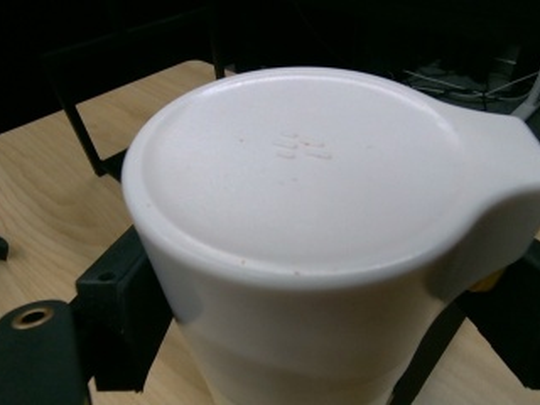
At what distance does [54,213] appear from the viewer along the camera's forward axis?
350mm

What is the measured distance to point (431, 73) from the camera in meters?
1.937

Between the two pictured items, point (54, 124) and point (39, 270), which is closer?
point (39, 270)

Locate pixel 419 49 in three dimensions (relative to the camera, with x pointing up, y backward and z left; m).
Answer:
(0.798, -1.887, -0.781)

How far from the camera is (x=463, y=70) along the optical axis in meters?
1.880

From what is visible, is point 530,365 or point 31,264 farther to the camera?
point 31,264

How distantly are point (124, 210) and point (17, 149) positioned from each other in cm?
19.1

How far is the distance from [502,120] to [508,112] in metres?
1.931

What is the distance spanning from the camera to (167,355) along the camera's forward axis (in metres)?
0.244

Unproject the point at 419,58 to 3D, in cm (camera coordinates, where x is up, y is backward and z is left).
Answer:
(76.4, -191.1, -79.0)

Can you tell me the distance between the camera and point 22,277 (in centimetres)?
29.6

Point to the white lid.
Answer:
(302, 178)

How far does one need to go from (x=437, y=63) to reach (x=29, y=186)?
2.081 m

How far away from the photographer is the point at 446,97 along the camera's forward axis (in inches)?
70.04

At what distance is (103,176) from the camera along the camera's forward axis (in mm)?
390

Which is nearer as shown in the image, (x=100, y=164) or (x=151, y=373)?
(x=151, y=373)

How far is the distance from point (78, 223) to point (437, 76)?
6.658ft

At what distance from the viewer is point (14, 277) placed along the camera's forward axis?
296 millimetres
